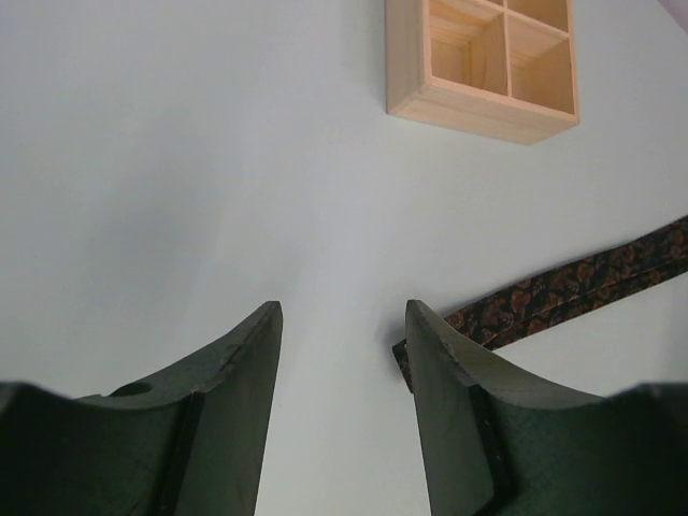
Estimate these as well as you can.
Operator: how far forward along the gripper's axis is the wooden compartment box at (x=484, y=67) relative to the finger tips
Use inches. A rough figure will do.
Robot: 10 in
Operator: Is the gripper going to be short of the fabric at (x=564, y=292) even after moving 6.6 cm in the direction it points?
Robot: yep
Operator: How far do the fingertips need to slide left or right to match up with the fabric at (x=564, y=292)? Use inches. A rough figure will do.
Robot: 8 in right
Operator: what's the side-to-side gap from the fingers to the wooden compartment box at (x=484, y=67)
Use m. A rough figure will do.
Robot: 0.12 m right
